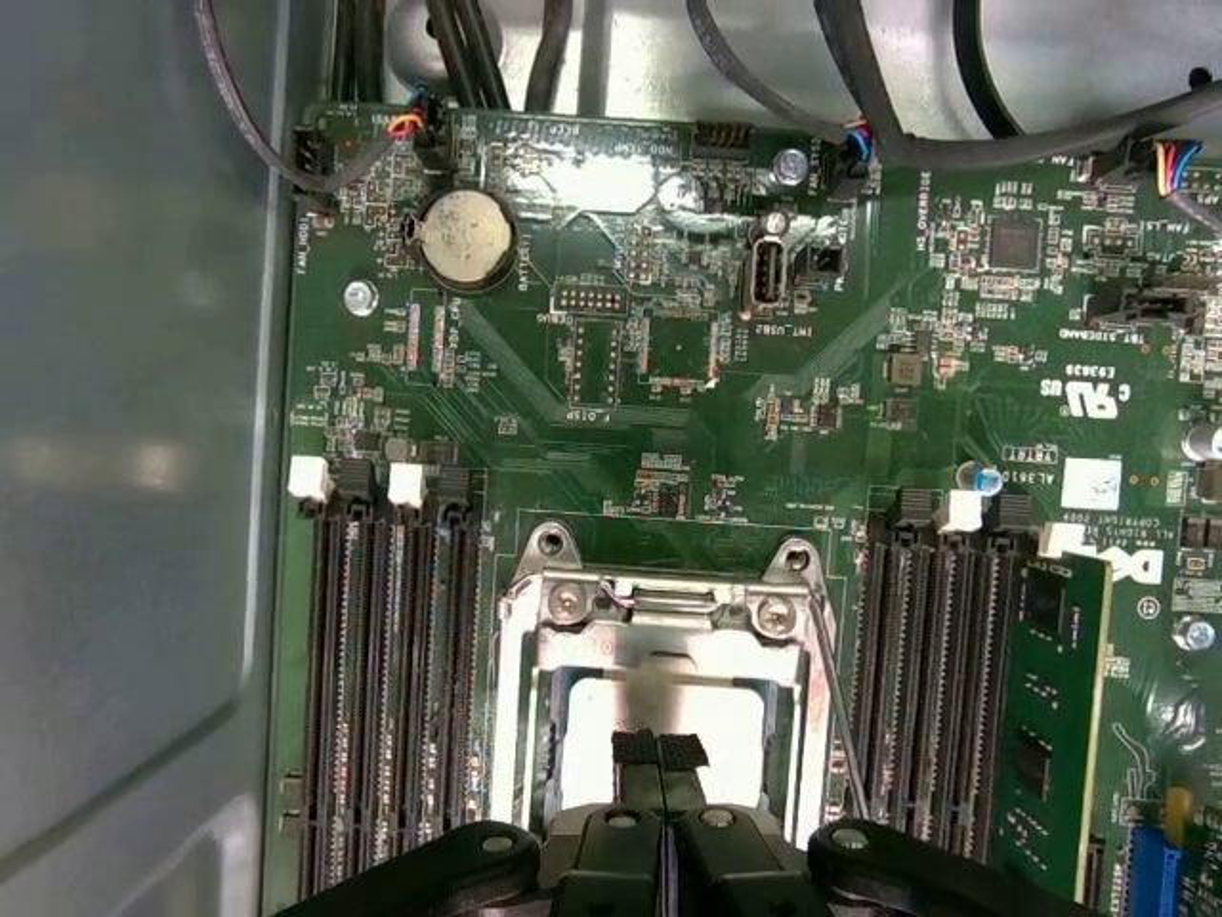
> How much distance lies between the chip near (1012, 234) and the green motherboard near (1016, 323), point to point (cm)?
Around 2.0 cm.
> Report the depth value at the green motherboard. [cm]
Around 17.0 cm.
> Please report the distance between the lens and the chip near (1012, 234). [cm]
Around 16.9 cm.
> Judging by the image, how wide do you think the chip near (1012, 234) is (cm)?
Around 1.1 cm.
